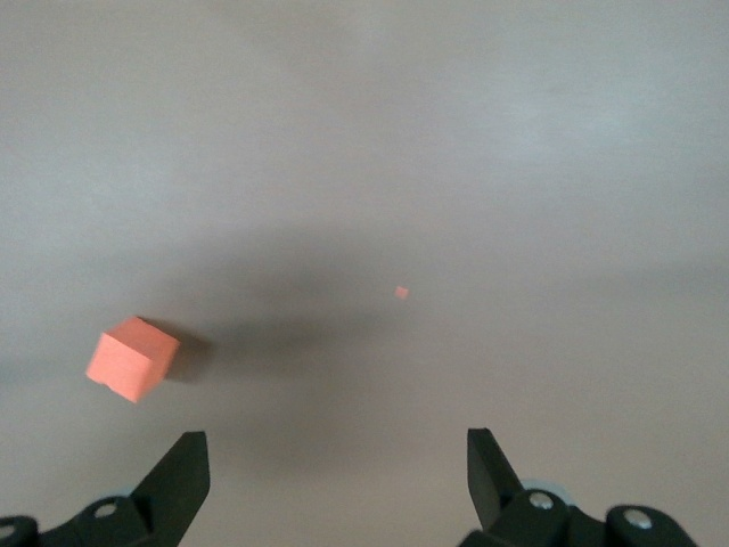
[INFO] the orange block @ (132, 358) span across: 8.2 cm
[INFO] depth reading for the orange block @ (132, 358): 47.4 cm
